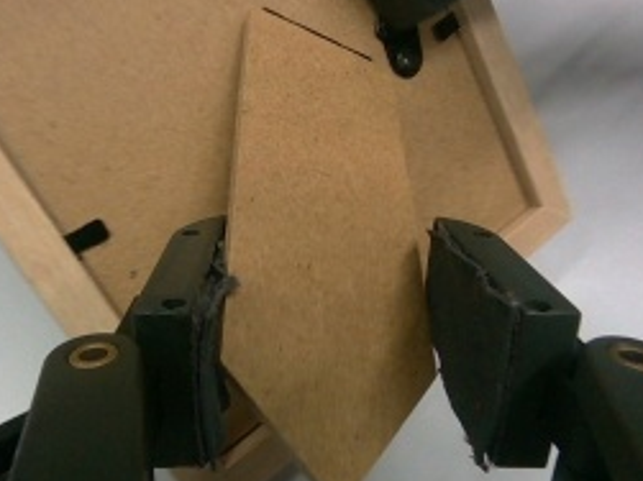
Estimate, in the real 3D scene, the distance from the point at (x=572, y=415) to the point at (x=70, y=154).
about 3in

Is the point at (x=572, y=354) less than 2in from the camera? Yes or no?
no

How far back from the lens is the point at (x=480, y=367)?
about 3in

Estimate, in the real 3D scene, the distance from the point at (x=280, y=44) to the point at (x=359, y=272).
about 2in

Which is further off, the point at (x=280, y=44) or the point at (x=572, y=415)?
the point at (x=280, y=44)

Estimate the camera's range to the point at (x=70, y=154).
about 4in

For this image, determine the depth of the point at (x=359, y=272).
about 3in

